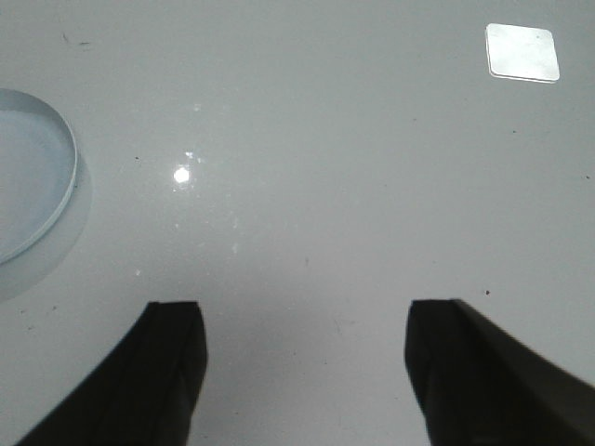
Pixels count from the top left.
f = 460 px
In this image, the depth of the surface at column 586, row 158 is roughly 0.45 m.
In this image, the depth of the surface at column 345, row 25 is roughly 0.51 m.
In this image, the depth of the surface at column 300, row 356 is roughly 0.35 m.
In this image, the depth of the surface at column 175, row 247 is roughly 0.38 m.
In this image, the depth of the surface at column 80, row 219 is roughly 0.39 m.
